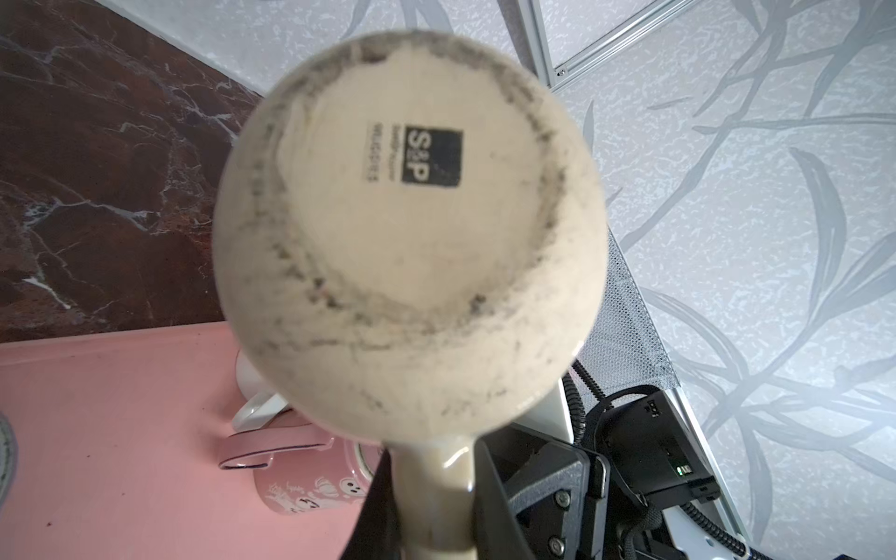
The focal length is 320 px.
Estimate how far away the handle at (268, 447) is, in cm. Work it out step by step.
Physical size ≈ 8.7 cm
Opposite edges: (218, 454), (334, 439)
Size in the image = √((334 - 218)² + (454 - 439)²) = 117 px
Distance = focal length · physical size / size in the image = 320 · 8.7 / 117 = 23.8 cm
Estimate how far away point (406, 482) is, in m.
0.069
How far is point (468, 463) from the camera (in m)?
0.072
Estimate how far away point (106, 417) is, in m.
0.212
